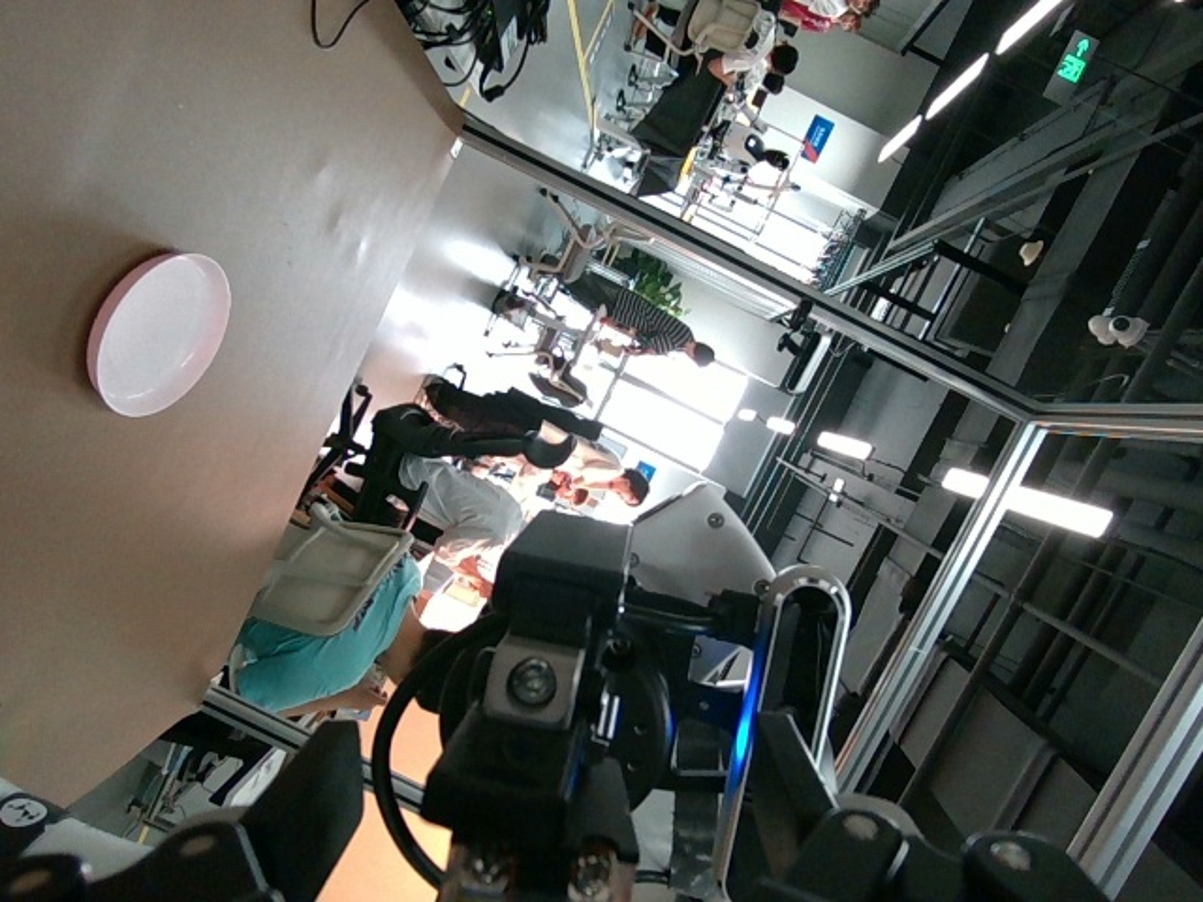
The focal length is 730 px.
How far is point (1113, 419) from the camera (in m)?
1.120
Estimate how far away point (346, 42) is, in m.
0.824
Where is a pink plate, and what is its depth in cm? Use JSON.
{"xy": [156, 337], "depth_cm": 72.4}
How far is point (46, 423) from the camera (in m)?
0.652
